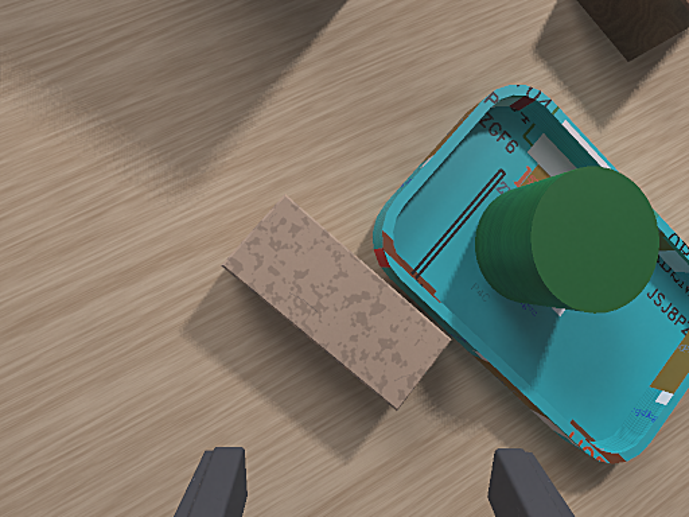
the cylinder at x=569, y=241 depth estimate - 5 in
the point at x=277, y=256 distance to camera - 6 in
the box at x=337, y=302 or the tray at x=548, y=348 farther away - the tray
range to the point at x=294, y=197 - 6 in
